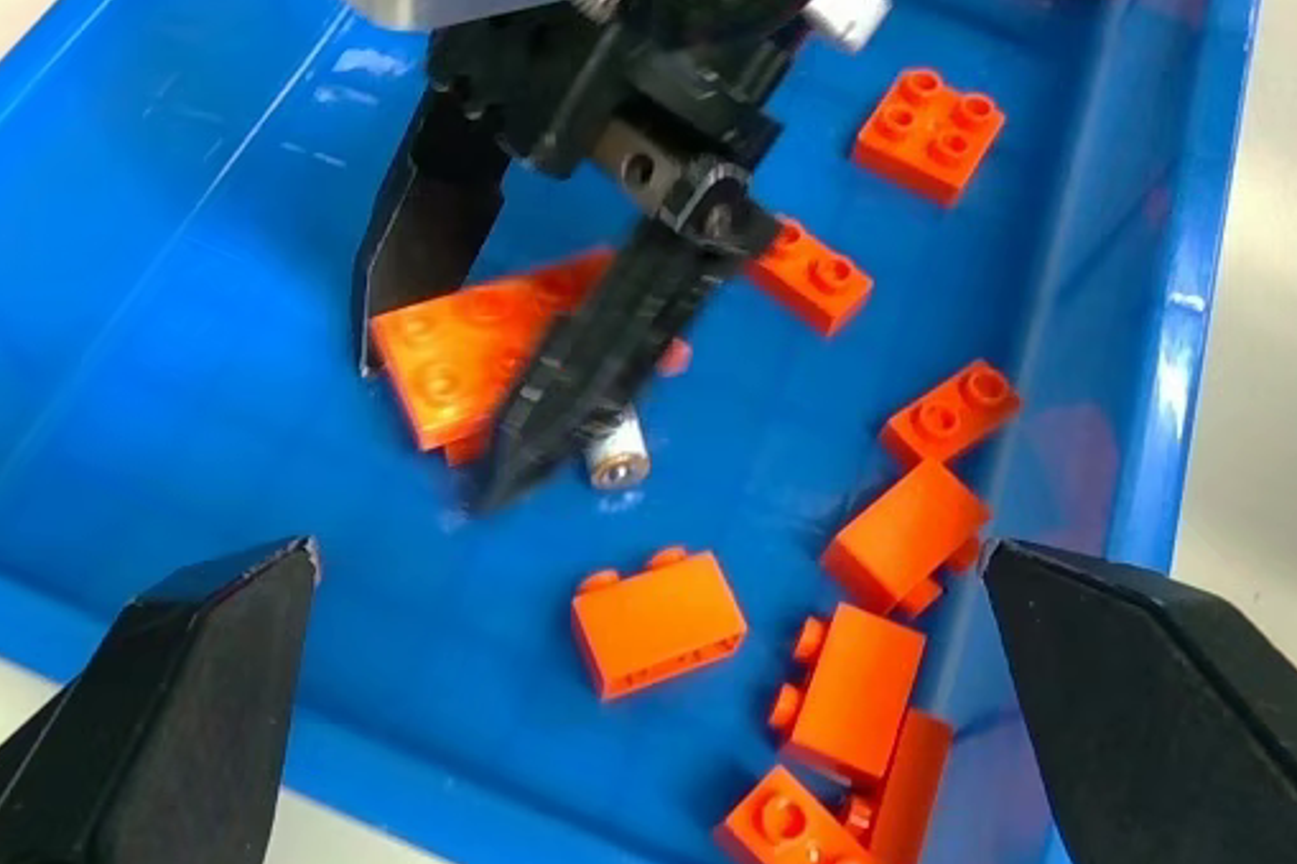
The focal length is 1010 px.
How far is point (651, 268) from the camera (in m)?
0.174
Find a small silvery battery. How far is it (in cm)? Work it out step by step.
Pixel: (617, 449)
Edge pixels: (587, 462), (646, 445)
Size in the image = √((646 - 587)² + (462 - 445)²) = 61 px
Physical size ≈ 1.2 cm
Depth = focal length · physical size / size in the image = 1010 · 1.2 / 61 = 19.9 cm
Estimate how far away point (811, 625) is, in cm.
19.3
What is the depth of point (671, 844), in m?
0.182
